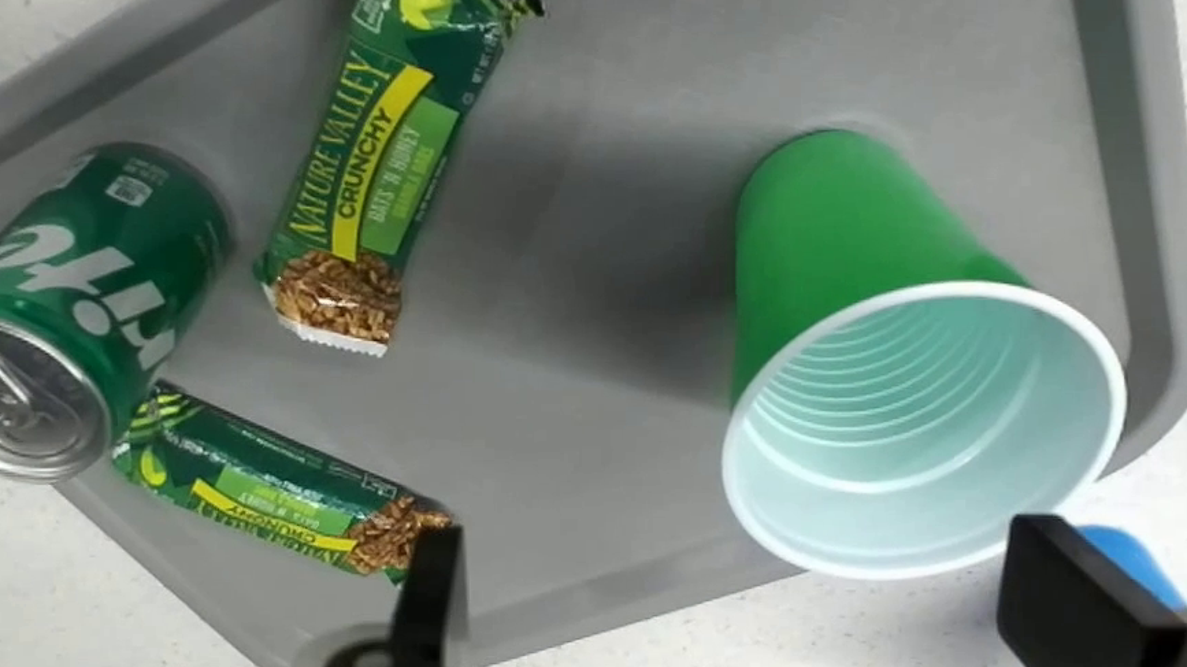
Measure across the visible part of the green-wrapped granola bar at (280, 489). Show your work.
Actual span ≈ 4.0 cm
Endpoints: (260, 536), (300, 443)
Span in the image = √((300 - 260)² + (536 - 443)²) = 101 px
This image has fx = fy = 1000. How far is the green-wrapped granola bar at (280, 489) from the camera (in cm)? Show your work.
Distance from the camera = focal length × actual span / span in the image = 1000 × 4.0 / 101 = 39.6 cm
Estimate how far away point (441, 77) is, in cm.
28.1
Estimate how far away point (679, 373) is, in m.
0.374
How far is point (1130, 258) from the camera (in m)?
0.332
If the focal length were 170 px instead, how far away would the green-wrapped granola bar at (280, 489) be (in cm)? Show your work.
Distance from the camera = focal length × actual span / span in the image = 170 × 4.0 / 101 = 6.7 cm
